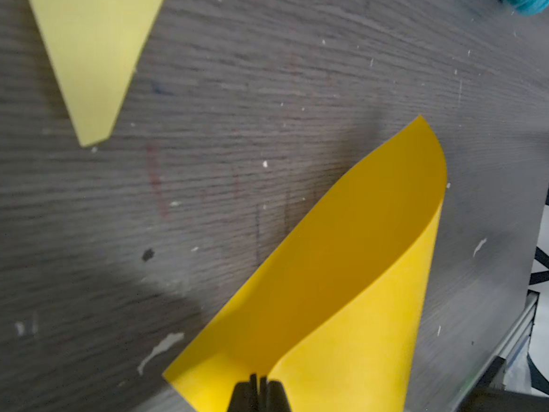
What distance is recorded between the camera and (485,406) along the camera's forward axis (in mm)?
110

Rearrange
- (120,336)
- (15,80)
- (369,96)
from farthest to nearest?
(369,96), (120,336), (15,80)

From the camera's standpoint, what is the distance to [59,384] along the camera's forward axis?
74 mm

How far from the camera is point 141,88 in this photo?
7.9 centimetres

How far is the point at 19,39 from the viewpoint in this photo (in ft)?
0.202

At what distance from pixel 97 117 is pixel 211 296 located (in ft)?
0.201

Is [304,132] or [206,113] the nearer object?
[206,113]

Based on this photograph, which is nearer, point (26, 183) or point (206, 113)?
point (26, 183)

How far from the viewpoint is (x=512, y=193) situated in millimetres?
358

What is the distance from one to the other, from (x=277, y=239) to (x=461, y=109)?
17.8 centimetres

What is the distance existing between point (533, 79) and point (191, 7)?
38.5cm

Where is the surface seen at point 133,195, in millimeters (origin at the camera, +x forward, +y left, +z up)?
(81, 37, 3)

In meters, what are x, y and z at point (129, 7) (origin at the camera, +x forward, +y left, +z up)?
(0.071, 0.033, 0.042)

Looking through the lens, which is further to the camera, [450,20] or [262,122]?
[450,20]

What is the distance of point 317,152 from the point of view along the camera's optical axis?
129 millimetres

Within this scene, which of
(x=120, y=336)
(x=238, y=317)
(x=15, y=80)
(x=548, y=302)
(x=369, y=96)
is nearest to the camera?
(x=15, y=80)

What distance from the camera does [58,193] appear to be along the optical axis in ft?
0.227

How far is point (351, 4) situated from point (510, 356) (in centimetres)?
56.0

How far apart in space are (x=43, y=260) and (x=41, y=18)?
0.047 metres

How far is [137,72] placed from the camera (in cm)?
7.8

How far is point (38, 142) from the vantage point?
66 mm

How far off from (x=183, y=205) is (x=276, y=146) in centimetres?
4.1

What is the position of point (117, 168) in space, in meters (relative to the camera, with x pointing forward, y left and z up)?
(0.078, 0.040, 0.009)
